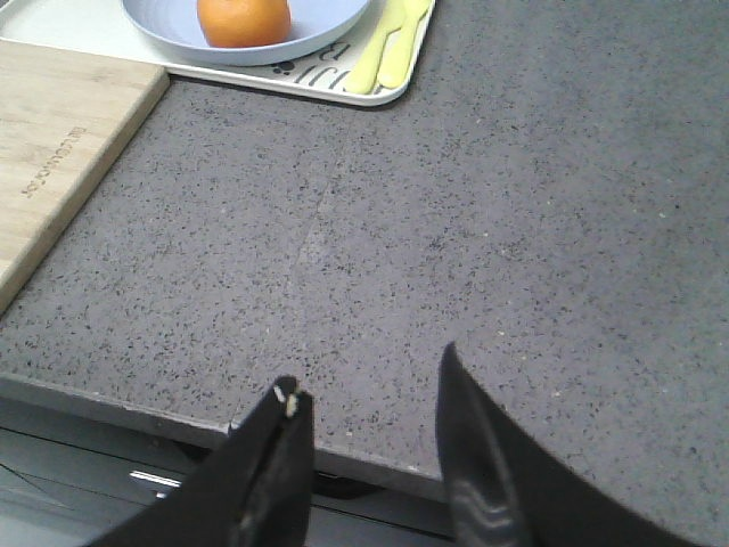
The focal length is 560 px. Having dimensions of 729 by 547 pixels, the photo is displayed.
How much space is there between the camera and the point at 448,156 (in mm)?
412

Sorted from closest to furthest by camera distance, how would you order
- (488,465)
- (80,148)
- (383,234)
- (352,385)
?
(488,465)
(352,385)
(383,234)
(80,148)

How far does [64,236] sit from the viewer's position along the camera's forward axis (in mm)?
372

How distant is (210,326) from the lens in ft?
1.08

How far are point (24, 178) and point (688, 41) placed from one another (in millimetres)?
546

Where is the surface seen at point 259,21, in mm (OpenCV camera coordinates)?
(-78, -183, 432)

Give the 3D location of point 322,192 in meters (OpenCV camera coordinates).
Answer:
(-0.027, -0.048, 0.391)

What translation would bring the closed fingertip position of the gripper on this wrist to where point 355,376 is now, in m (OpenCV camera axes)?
(-0.006, 0.032, 0.191)

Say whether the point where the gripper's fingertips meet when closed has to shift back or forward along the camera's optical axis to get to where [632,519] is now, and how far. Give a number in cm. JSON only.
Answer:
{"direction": "back", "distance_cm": 5.2}

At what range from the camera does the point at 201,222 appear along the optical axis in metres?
0.38

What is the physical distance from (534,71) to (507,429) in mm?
444

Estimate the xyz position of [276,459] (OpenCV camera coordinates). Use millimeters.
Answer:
(-12, 29, 83)

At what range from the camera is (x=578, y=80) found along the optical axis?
46.5 cm

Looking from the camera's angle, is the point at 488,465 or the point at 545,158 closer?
the point at 488,465

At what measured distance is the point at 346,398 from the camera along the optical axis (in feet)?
0.98

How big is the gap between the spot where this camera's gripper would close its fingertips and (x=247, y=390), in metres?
0.20

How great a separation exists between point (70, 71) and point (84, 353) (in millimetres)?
261

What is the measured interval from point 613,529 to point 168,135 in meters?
0.42

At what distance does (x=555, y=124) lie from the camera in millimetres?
432

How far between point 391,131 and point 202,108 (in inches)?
5.97

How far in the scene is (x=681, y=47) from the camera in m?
0.49

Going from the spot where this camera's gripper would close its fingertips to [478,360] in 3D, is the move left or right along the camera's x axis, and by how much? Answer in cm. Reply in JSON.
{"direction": "right", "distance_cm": 6.3}

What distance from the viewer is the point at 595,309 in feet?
1.09

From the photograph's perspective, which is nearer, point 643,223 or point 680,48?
point 643,223

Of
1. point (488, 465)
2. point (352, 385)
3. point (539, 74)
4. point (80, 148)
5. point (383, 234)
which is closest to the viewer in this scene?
point (488, 465)

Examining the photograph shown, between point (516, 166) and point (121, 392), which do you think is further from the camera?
point (516, 166)

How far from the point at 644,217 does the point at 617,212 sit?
0.02 meters
